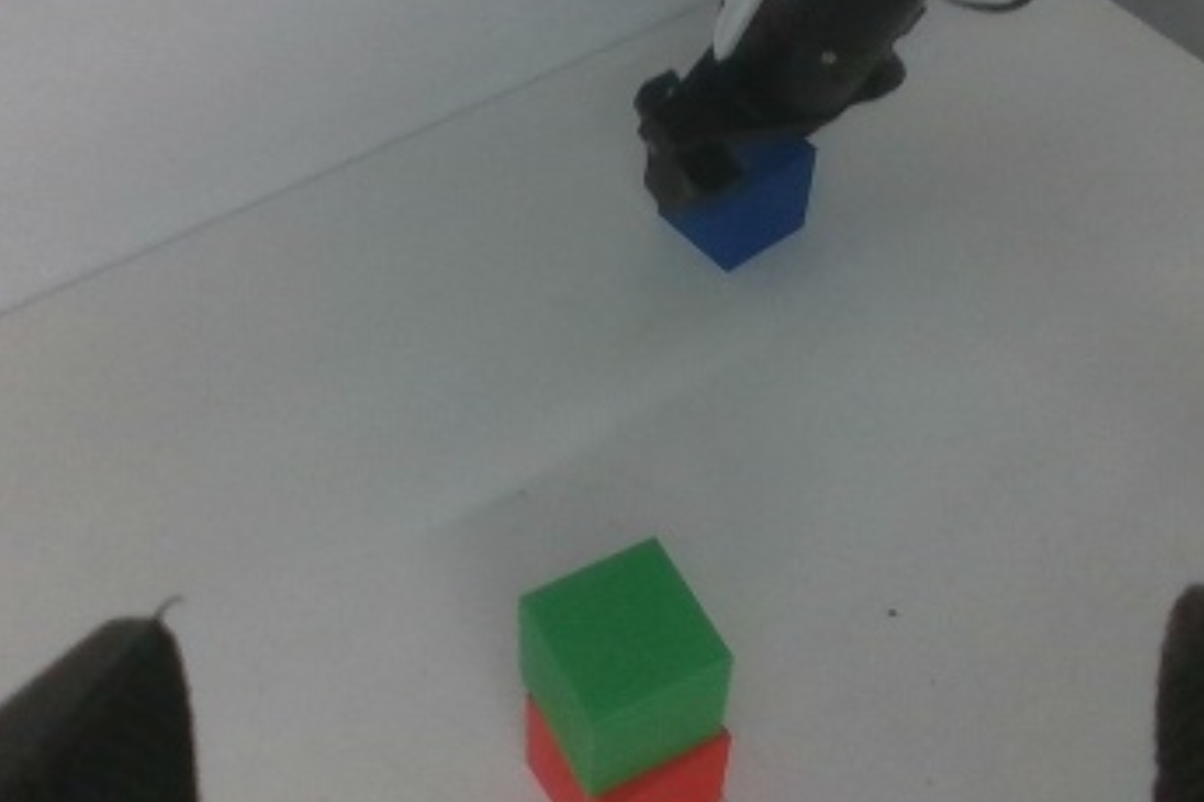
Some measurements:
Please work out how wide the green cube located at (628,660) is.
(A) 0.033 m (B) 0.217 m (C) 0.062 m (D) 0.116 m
(C) 0.062 m
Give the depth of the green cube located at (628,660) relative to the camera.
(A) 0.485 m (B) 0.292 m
(A) 0.485 m
